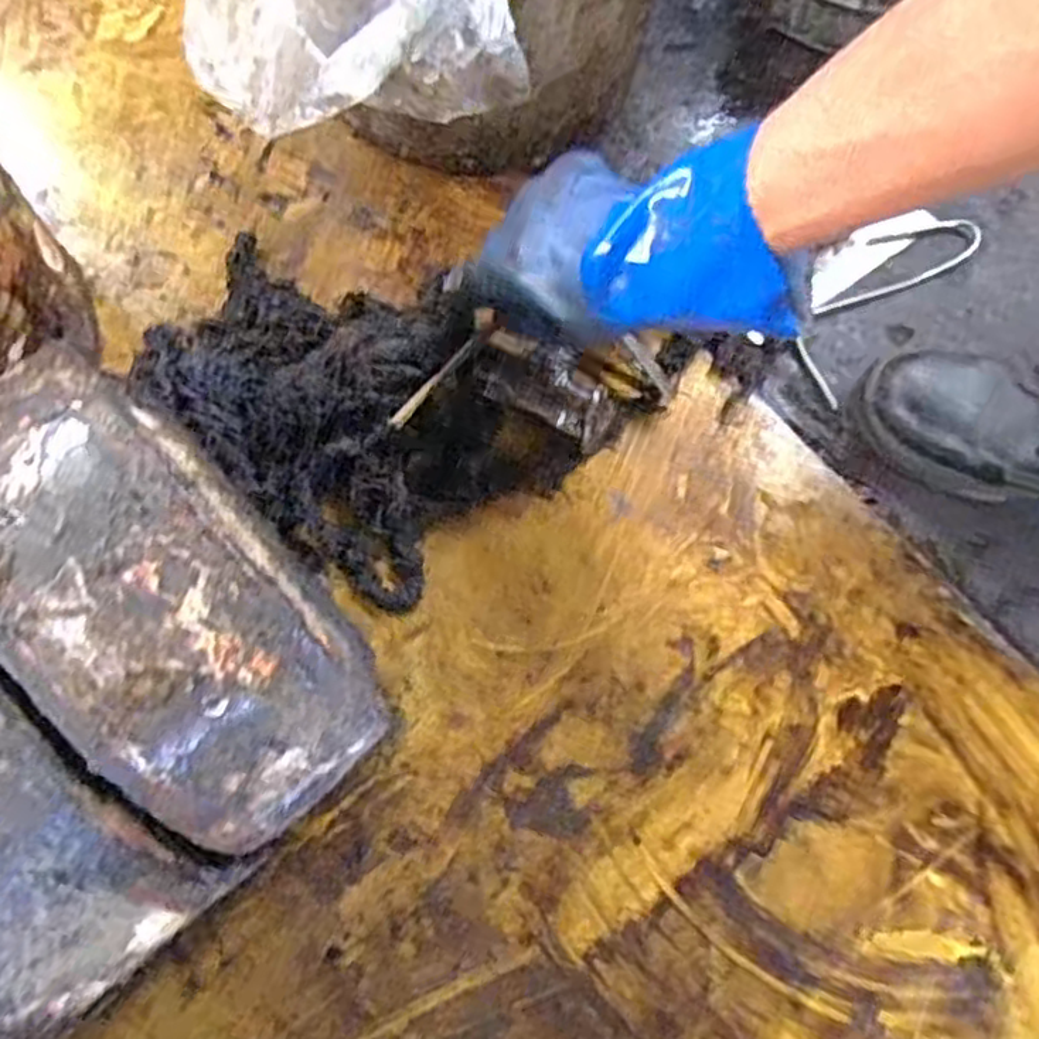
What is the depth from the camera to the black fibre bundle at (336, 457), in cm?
61.4
